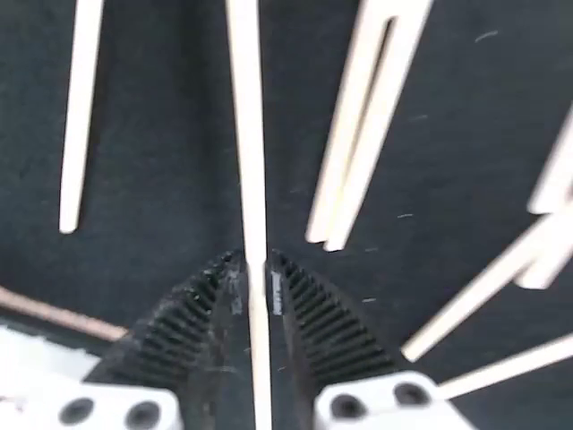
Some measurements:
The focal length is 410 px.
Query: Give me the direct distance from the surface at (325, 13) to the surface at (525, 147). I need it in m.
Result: 0.080 metres
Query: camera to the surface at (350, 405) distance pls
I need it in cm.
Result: That's 7.6 centimetres.
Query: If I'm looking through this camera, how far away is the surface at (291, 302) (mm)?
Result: 104 millimetres, roughly.
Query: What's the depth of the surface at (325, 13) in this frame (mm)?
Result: About 116 millimetres.
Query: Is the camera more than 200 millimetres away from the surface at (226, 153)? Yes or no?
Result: no
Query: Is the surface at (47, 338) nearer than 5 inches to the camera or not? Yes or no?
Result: no
